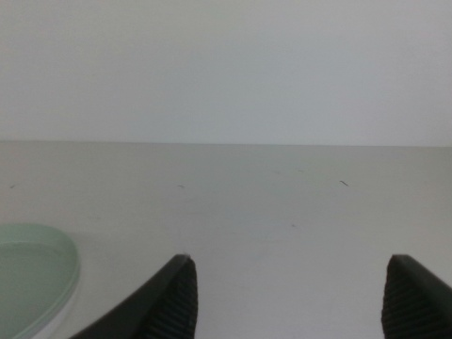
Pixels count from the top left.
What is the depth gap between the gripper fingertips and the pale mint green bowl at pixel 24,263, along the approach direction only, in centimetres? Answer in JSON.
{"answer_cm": 26.2}
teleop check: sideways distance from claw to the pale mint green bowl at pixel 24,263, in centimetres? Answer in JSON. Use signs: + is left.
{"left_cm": 25.0}
